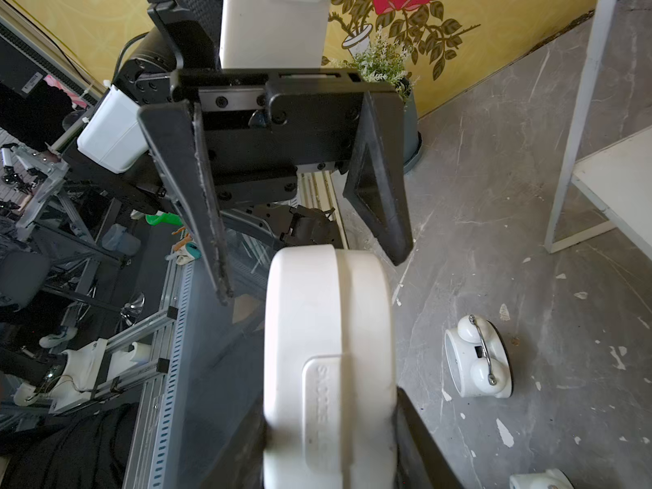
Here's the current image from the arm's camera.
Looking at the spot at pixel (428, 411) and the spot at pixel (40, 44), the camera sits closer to the spot at pixel (428, 411).
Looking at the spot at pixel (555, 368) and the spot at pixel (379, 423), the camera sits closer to the spot at pixel (379, 423).
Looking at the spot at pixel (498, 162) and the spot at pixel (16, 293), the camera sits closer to the spot at pixel (498, 162).
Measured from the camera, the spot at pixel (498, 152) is 50 cm away.
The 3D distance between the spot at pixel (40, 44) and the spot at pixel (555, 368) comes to 87 cm.
